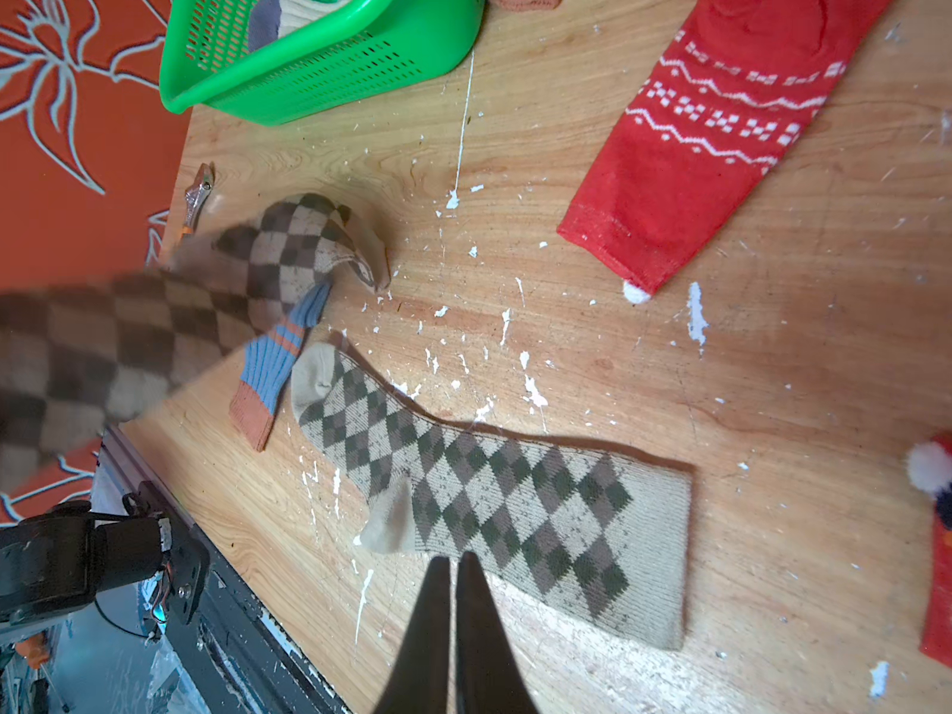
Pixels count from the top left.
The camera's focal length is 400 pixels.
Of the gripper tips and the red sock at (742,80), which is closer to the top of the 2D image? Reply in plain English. The red sock at (742,80) is nearer the top of the 2D image than the gripper tips.
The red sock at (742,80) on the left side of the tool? no
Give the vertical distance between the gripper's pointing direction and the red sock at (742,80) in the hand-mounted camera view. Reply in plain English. Jog 11.0 cm up.
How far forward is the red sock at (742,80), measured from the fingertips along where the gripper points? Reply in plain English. About 16.3 cm, forward only.
